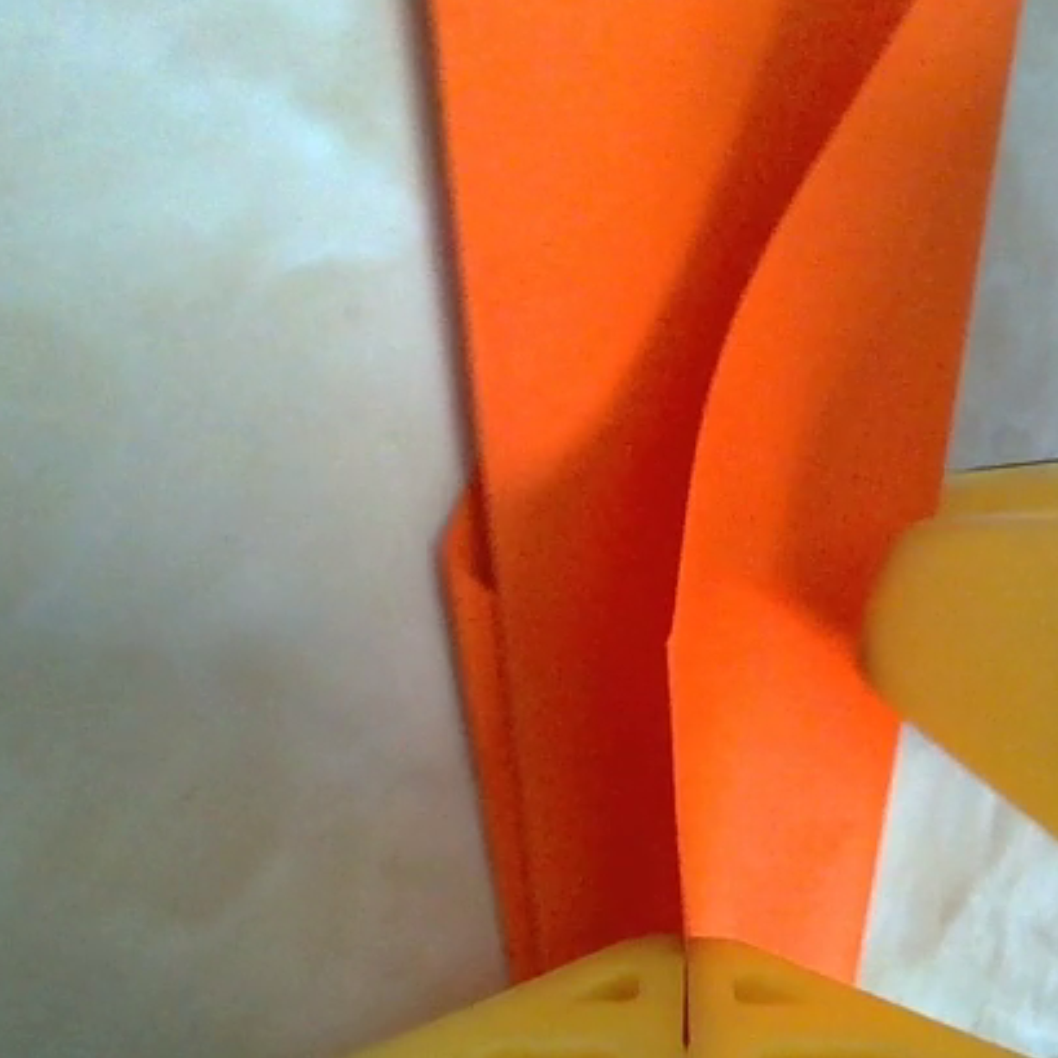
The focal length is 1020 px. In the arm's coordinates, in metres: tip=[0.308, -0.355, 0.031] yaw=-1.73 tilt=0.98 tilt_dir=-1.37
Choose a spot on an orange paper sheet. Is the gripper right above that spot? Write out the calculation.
Orange paper sheet: pixel (723, 187)
Spot straight below the gripper: (588, 950)
Offset right in the image: about 0.010 m
Offset up in the image: about 0.072 m
Image right, in the arm's axes = (cos(yaw), sin(yaw)) = (cos(-1.73), sin(-1.73)) = (-0.159, -0.987)
Image up, in the arm's axes = (-sin(yaw), cos(yaw)) = (0.987, -0.159)
Move = offset right * image right + offset up * image up = 0.010 * (-0.159, -0.987) + 0.072 * (0.987, -0.159) = (0.069, -0.021) m
Target = tip + move = (0.308, -0.355) + (0.069, -0.021) = (0.377, -0.376) m
Distance to move = sqrt(0.069^2 + (-0.021)^2) = 0.072 m
Lined up (within 0.02 m)? 0.072 >= 0.02, so no
